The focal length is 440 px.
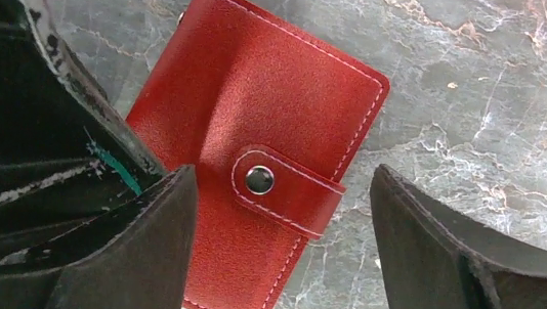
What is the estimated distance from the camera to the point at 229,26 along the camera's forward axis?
5.89 inches

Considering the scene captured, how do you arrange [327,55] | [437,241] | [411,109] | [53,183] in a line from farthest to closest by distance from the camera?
1. [411,109]
2. [327,55]
3. [53,183]
4. [437,241]

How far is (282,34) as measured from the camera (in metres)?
0.149

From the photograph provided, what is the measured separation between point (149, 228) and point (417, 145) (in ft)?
0.374

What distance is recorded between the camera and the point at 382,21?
16.7cm

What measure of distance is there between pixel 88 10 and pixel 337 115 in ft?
0.334

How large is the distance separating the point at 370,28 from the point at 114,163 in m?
0.107

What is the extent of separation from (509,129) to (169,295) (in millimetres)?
140

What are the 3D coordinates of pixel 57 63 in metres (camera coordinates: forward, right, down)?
(0.079, -0.038, -0.016)

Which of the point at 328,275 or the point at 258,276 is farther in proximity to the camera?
the point at 328,275

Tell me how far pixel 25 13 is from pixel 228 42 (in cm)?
8.7

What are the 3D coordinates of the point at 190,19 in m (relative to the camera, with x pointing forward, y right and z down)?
(0.152, -0.029, -0.047)

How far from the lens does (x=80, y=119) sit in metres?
0.098

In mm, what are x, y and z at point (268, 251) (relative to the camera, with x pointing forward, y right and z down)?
(155, -1, 33)

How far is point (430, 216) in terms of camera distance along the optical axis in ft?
0.319

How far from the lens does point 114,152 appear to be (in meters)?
0.113

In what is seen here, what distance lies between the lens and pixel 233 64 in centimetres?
15.0

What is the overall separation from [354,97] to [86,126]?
0.088 meters

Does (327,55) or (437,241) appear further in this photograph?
(327,55)

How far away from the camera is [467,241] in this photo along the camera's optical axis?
0.082 m

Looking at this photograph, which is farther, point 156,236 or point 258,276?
point 258,276

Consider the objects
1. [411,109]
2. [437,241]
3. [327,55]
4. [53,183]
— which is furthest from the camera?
[411,109]

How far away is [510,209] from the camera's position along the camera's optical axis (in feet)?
0.573
